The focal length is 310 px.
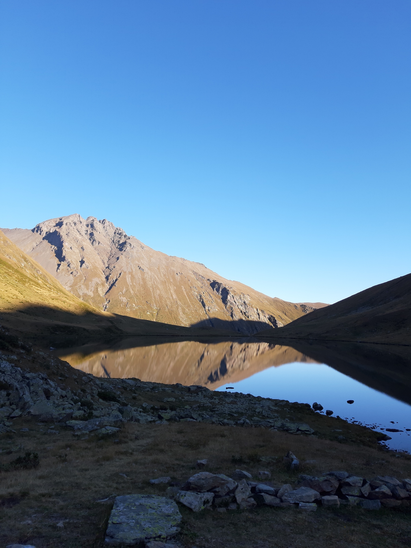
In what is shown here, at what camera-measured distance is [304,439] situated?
90.9ft

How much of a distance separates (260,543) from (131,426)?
743 inches

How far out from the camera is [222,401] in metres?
46.8

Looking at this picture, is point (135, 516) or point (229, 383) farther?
point (229, 383)

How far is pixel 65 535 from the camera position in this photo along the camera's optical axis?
1018cm

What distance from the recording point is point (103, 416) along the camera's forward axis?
1141 inches

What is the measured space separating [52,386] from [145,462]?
18.3 metres

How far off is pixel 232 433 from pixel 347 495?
45.4ft

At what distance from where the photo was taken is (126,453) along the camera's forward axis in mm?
19844

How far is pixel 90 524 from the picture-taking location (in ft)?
35.8

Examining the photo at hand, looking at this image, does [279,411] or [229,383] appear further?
[229,383]

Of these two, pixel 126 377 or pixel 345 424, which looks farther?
pixel 126 377

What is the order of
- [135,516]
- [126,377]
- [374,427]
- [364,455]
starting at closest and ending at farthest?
[135,516]
[364,455]
[374,427]
[126,377]

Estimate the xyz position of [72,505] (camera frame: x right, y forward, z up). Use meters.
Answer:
(-5.32, 12.35, -9.25)

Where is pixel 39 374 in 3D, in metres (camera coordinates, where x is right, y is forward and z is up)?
(-17.32, 32.28, -10.49)

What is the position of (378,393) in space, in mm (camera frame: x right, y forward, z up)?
(32037, 57344, -22171)

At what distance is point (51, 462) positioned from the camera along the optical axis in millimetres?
17422

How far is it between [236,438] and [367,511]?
1268 cm

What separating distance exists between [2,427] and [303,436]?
2590 centimetres

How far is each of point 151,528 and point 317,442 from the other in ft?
70.4

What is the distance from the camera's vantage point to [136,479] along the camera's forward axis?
15594 millimetres

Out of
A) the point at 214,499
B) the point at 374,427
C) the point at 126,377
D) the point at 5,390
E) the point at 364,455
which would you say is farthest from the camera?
the point at 126,377

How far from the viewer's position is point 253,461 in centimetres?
1917
